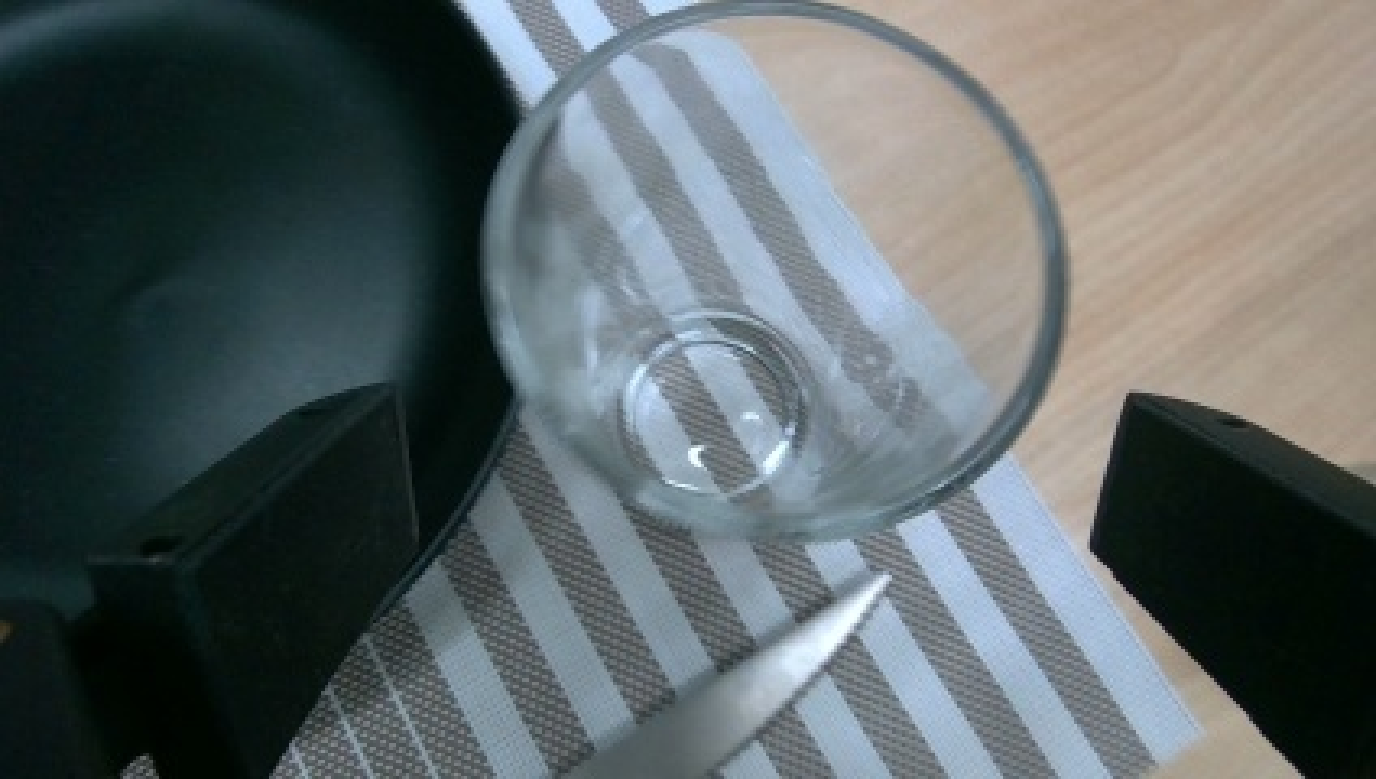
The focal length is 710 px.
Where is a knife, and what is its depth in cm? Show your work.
Position in the image: (705, 728)
Opposite edges: (727, 672), (761, 724)
Size in the image = sqrt((761 - 727)^2 + (724 - 672)^2) = 62 px
Real size ≈ 1.4 cm
Distance from the camera = focal length * real size / size in the image = 710 * 1.4 / 62 = 16.0 cm
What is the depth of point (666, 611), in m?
0.173
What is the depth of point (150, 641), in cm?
5.3
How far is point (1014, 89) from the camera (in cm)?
20.7
